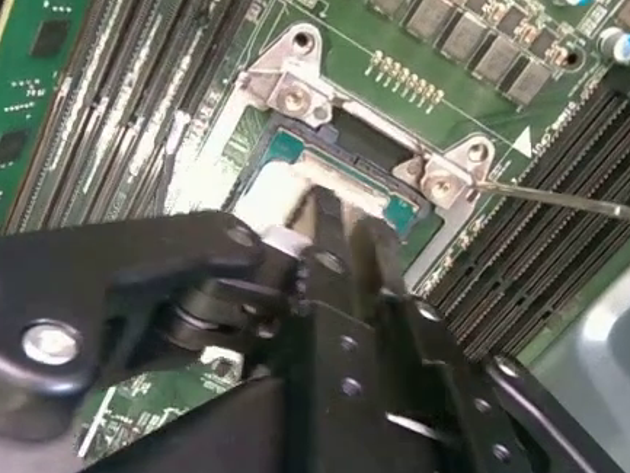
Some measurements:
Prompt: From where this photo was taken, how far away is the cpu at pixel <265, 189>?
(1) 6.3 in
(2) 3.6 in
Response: 1

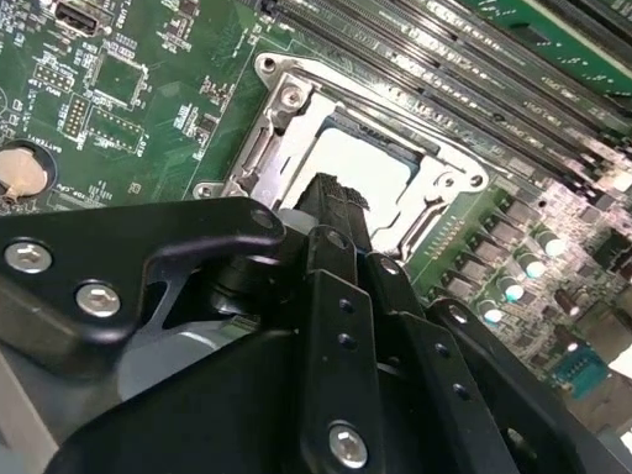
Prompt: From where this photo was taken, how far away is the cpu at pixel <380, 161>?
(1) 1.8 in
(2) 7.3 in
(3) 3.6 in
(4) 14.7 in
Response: 2

